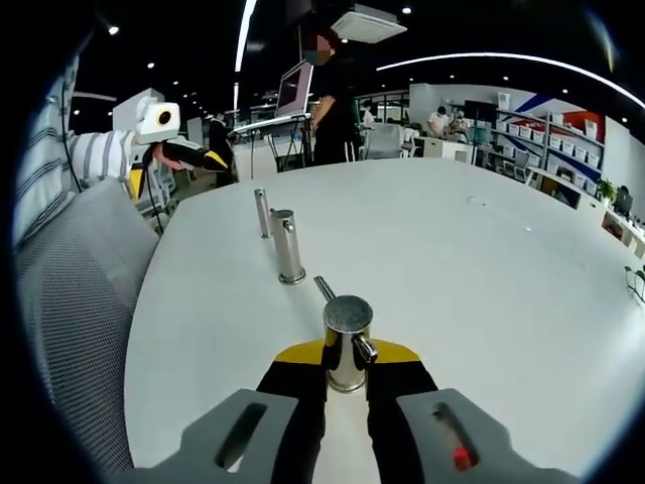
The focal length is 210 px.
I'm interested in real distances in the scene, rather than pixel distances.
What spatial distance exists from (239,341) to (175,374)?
6.1 centimetres

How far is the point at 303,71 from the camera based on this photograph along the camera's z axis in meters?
0.576

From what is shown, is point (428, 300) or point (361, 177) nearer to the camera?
point (428, 300)

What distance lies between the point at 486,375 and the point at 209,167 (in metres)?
0.408

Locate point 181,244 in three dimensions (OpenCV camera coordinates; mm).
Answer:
(-232, -4, 262)

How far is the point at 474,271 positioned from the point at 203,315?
266 millimetres

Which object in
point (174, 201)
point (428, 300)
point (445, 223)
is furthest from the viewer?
point (174, 201)

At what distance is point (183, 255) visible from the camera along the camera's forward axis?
0.236 metres

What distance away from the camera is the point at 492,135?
3579 millimetres

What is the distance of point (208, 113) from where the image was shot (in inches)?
149.11

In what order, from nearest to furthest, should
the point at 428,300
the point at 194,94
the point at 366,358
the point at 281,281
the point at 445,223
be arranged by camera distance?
the point at 366,358, the point at 428,300, the point at 281,281, the point at 445,223, the point at 194,94

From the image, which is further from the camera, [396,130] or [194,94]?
[194,94]

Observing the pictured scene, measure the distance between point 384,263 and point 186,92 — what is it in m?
6.059

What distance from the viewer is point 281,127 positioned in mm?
670

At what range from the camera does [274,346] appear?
134mm

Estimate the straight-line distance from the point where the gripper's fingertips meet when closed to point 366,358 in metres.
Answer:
0.046

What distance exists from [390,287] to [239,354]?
134mm

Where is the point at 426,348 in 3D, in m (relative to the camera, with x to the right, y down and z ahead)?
(0.062, 0.069, 0.126)

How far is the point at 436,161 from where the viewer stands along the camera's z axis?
2.577 feet

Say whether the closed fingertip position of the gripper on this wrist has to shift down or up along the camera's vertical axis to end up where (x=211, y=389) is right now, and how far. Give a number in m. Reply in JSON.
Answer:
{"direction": "down", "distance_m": 0.031}

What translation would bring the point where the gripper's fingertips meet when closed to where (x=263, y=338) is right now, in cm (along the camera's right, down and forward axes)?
(-5.6, 0.4, 1.4)

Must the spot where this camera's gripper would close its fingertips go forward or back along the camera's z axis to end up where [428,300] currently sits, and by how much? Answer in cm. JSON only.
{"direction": "forward", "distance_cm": 3.9}

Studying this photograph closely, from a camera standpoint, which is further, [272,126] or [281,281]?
[272,126]

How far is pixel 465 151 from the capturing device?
2983 millimetres

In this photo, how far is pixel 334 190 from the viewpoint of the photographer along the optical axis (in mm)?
426

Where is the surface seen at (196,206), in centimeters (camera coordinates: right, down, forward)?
(-32.0, -9.4, 40.9)

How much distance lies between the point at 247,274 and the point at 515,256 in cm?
32.4
